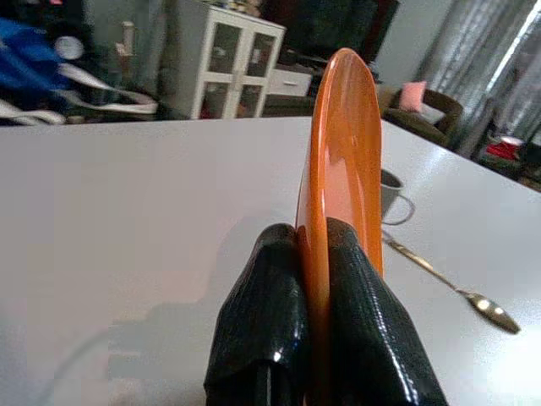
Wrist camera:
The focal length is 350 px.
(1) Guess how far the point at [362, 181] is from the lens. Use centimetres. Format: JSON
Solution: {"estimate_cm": 21.2}
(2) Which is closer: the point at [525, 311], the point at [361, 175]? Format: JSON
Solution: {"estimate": "point at [361, 175]"}
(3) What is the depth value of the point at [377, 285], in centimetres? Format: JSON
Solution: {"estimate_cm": 6.3}
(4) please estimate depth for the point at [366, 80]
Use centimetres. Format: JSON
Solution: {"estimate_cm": 18.5}
